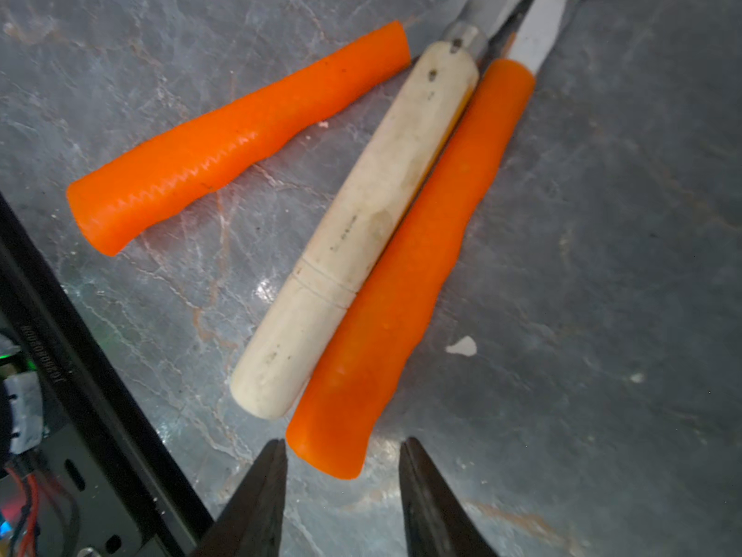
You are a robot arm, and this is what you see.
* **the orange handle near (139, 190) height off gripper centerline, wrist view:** Up by 6.1 centimetres
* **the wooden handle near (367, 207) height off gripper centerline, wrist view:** Up by 6.2 centimetres
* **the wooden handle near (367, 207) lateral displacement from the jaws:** Right by 0.7 centimetres
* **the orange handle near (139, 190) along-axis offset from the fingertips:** 6.2 centimetres
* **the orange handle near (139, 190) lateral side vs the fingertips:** Left
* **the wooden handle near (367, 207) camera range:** 9.9 centimetres
